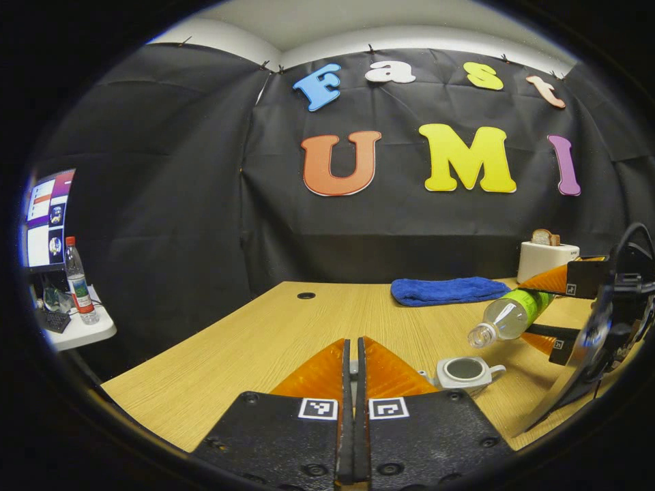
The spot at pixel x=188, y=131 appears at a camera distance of 57.5 cm.
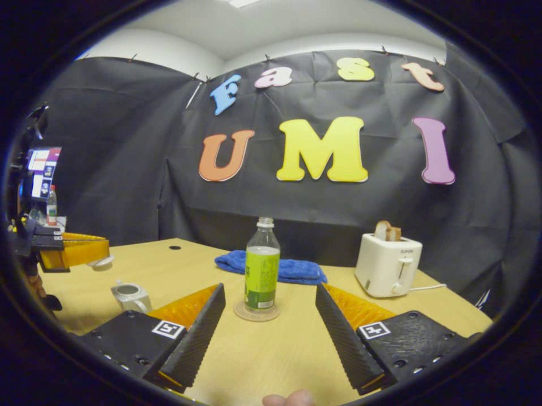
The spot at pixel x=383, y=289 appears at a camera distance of 33.3 cm.
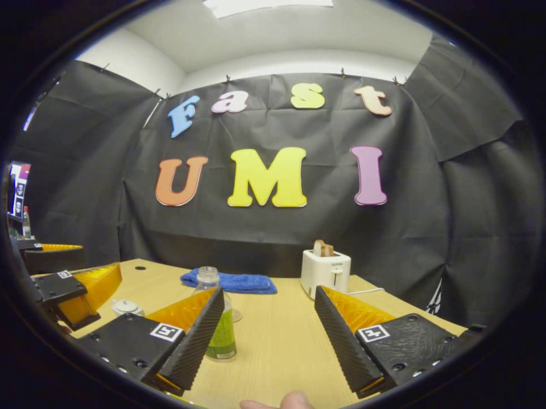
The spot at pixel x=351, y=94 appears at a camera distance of 90.7 cm.
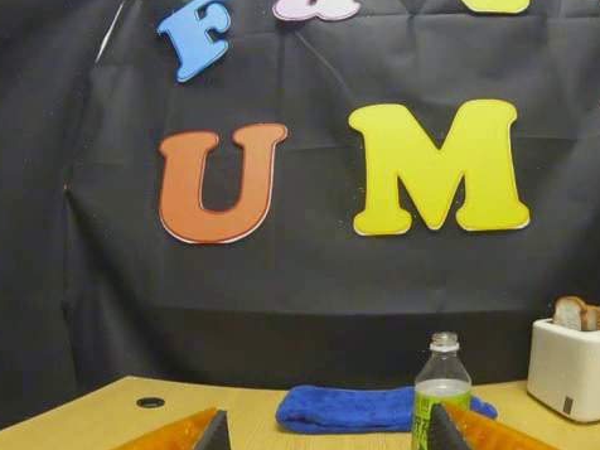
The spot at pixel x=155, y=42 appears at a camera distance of 97.1 cm.
